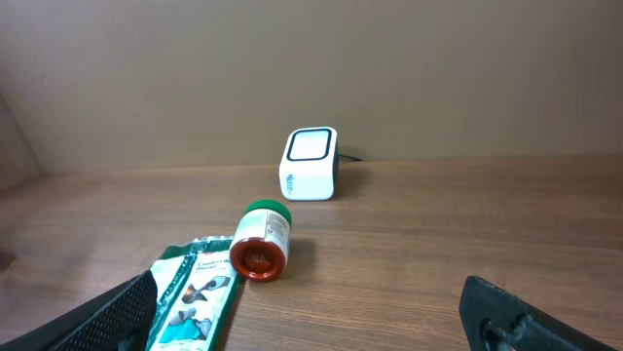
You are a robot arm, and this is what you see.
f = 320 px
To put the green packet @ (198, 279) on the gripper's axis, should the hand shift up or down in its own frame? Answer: down
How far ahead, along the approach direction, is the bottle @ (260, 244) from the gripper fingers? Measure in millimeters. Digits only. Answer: 203
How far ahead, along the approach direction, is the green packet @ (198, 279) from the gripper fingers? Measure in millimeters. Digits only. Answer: 205
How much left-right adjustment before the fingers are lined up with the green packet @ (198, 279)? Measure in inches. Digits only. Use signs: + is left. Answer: +5.0
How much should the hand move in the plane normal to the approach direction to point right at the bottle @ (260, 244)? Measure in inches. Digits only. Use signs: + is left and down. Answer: +2.1, +5.4
